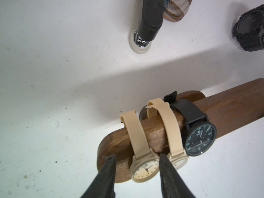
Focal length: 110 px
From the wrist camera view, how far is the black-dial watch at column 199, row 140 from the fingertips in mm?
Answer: 68
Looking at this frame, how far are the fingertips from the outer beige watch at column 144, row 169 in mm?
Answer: 16
